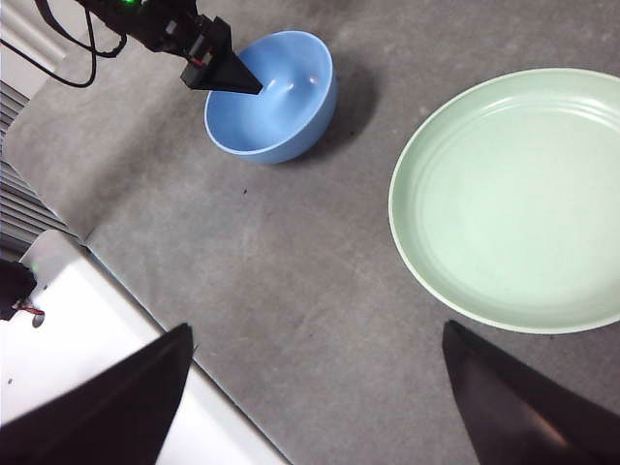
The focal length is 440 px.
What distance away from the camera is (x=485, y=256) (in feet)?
1.043

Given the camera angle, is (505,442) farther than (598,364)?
No

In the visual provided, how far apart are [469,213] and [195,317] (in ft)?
0.850

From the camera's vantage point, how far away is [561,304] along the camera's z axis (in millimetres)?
284

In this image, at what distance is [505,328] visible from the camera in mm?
298

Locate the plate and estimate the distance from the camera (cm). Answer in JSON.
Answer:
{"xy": [512, 194], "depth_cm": 32.9}

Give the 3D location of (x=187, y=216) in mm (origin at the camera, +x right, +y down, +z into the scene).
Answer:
(-138, -16, 462)

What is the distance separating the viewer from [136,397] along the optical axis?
0.091 metres

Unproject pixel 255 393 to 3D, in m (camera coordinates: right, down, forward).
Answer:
(-0.051, 0.132, 0.355)

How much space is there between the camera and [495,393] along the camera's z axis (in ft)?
0.303

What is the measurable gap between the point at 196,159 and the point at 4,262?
25.3cm

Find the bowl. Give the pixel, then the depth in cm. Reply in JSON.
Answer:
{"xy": [277, 96], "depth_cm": 45.9}

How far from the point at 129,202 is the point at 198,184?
0.316ft

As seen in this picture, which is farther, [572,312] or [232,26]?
[232,26]

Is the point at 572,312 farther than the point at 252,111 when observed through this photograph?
No

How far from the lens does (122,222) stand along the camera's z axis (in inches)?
19.66

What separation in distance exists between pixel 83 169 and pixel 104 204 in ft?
0.265

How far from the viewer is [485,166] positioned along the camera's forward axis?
34.6 cm

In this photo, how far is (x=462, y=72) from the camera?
1.278ft
